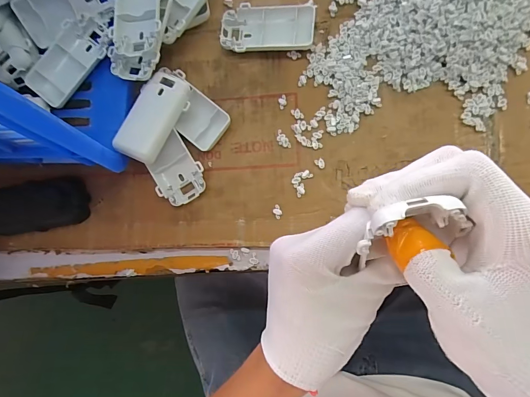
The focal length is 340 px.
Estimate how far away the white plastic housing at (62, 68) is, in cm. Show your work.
Opposite edges: (105, 22), (42, 99)
Actual size ≈ 10.2 cm
Apparent size = √((105 - 42)² + (99 - 22)²) = 99 px
Distance from the camera = focal length · actual size / apparent size = 340 · 10.2 / 99 = 35.0 cm
